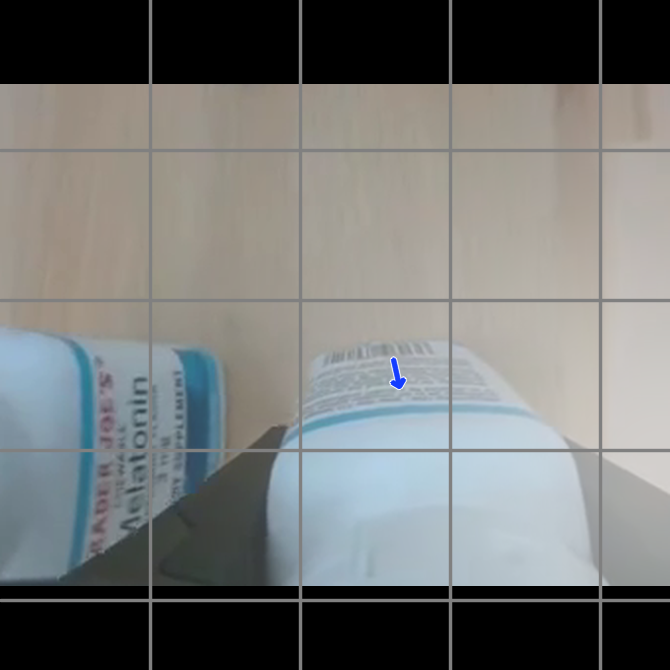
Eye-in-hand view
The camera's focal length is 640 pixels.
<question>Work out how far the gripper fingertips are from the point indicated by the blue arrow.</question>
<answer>roughly 21 millimetres</answer>
